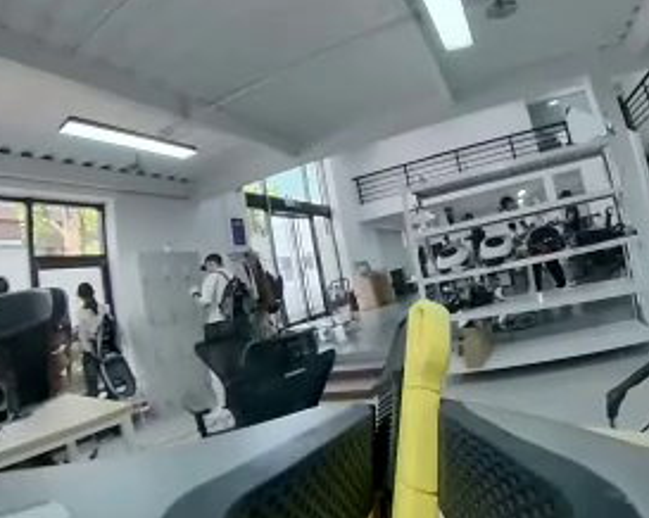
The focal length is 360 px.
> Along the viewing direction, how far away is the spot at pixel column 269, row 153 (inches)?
Close to 171 inches.
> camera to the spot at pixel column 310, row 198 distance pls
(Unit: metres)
I'd estimate 5.25 metres.
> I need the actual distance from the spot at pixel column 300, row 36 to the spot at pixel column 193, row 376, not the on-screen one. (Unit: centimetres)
About 378 centimetres.
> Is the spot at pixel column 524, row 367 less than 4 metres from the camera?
yes
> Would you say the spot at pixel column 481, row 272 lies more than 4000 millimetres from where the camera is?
no
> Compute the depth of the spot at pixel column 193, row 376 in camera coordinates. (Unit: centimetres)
424 centimetres or so.
